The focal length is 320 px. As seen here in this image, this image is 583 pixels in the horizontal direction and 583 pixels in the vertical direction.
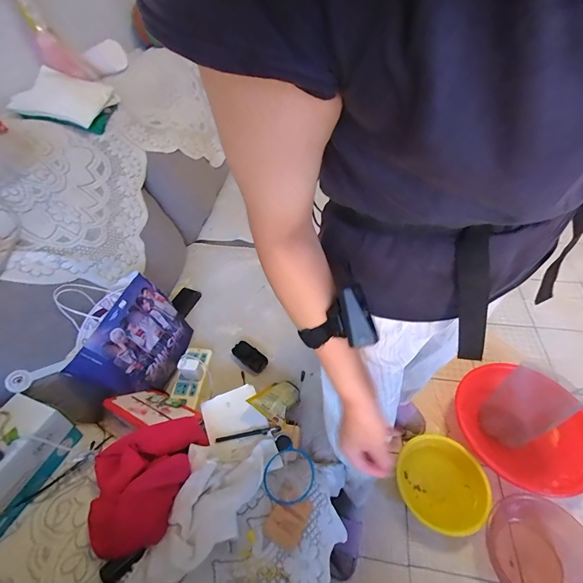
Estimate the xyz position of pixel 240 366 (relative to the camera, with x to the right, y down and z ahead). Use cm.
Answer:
(-14.2, 21.0, 89.0)

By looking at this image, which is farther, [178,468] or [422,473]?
[422,473]

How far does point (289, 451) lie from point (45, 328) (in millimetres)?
574

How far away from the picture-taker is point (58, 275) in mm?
724

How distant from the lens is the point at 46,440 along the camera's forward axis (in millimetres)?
586

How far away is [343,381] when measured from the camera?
15.35 inches

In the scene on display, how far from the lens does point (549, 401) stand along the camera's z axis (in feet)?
2.922

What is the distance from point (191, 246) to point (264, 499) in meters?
0.927

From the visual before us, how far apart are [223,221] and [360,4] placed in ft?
4.151

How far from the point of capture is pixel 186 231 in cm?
124.5

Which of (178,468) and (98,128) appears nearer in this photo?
(178,468)

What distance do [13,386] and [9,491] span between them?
180 mm

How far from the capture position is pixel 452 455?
3.332 feet

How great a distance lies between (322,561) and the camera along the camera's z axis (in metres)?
0.538

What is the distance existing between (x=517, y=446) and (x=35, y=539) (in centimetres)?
124.9

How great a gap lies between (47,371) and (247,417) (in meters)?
0.423

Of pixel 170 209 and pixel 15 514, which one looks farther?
pixel 170 209

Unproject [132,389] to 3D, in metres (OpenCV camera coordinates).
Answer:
(-0.396, 0.243, 0.790)

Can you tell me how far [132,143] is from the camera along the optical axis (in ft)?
3.413

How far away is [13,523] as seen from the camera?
1.820 feet

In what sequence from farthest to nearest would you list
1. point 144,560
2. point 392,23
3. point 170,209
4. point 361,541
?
point 170,209
point 361,541
point 144,560
point 392,23

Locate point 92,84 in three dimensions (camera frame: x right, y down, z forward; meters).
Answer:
(-0.656, -0.685, 1.050)

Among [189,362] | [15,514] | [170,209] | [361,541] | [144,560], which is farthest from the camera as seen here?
[170,209]
